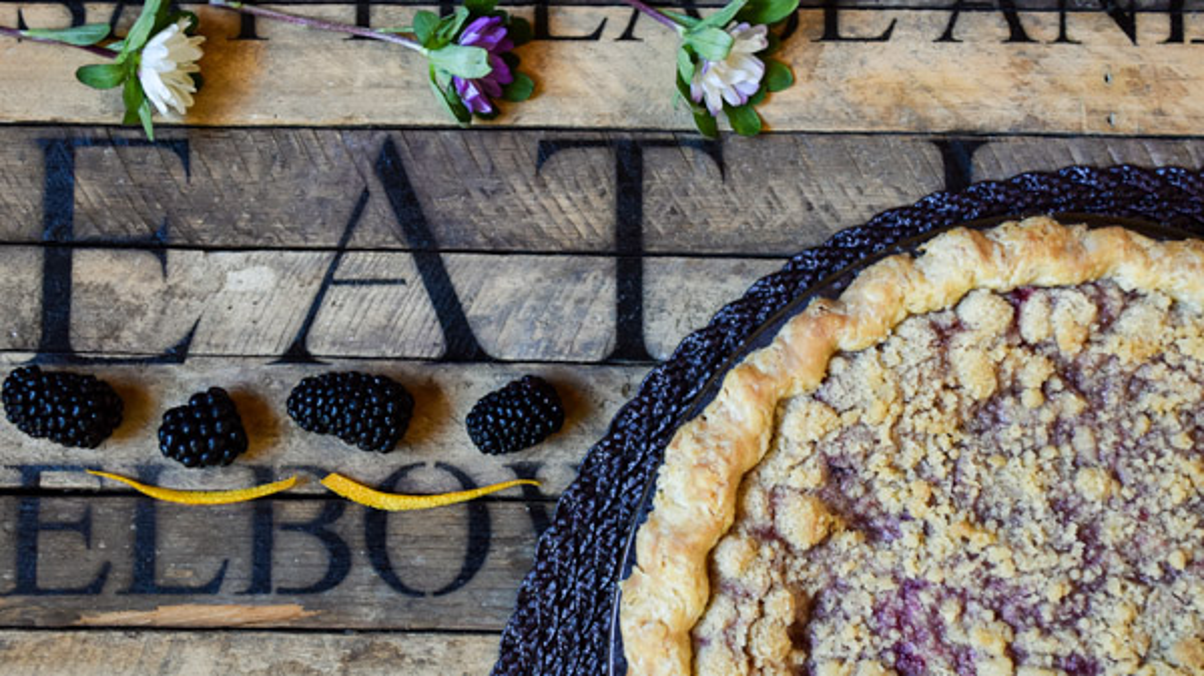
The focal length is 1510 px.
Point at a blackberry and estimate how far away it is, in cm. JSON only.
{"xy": [354, 408], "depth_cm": 38.4}
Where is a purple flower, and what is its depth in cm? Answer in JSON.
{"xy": [498, 69], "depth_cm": 39.6}
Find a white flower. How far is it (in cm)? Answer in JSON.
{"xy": [171, 69], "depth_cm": 39.1}
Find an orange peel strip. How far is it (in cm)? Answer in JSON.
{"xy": [408, 500], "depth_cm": 40.1}
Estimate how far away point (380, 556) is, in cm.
40.3
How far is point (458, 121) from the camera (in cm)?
40.3
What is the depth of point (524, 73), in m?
0.409
